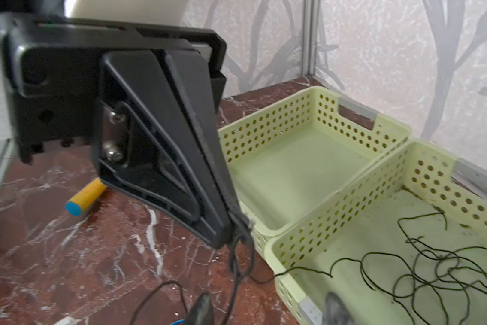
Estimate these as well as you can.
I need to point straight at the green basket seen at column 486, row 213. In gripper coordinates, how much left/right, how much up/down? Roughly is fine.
Right: 29 centimetres, down: 16 centimetres.

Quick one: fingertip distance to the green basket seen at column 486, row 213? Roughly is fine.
41 centimetres.

